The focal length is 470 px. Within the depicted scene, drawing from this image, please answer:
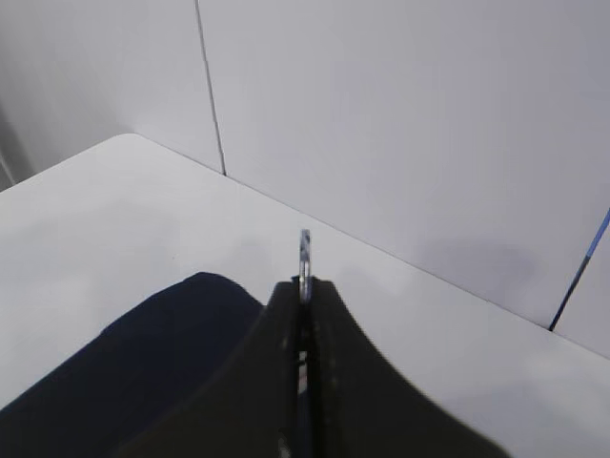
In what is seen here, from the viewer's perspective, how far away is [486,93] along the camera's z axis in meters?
0.33

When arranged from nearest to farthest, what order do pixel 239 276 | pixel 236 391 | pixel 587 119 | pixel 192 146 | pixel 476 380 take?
pixel 236 391
pixel 587 119
pixel 476 380
pixel 239 276
pixel 192 146

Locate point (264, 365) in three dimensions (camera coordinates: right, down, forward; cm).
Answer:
(-0.7, 2.6, 7.9)

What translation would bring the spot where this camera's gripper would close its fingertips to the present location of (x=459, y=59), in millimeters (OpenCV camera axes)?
(108, -132, 209)

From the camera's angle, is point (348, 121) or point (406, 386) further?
point (348, 121)

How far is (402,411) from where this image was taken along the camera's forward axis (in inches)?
2.59

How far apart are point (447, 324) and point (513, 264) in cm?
7.8

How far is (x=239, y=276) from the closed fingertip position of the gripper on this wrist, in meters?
0.37

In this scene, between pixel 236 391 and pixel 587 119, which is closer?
pixel 236 391

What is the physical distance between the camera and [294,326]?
9.2 cm

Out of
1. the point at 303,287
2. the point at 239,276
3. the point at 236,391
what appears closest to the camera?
the point at 236,391

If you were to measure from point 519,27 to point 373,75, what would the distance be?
11.7 cm

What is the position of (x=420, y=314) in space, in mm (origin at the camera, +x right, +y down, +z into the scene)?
(104, 94, 431)

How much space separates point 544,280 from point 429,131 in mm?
155

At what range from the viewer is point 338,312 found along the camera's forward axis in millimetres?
98

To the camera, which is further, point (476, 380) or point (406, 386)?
point (476, 380)

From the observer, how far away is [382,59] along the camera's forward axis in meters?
0.37

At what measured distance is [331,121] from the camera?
1.432 ft

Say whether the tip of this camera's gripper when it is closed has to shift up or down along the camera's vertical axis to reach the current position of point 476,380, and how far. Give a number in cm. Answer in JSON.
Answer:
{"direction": "down", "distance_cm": 11.0}

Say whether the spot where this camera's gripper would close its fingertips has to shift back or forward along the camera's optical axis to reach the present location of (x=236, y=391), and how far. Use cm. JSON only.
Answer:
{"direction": "back", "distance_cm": 5.0}

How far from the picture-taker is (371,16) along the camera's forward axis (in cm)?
35.5

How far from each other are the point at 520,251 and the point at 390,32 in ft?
0.67

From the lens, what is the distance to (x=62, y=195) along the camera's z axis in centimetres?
60.7

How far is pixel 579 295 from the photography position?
37.1cm

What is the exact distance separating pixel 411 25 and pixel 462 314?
0.25 metres

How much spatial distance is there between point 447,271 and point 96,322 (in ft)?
1.10

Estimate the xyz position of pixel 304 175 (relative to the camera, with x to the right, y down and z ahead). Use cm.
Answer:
(-0.3, -4.0, 50.5)
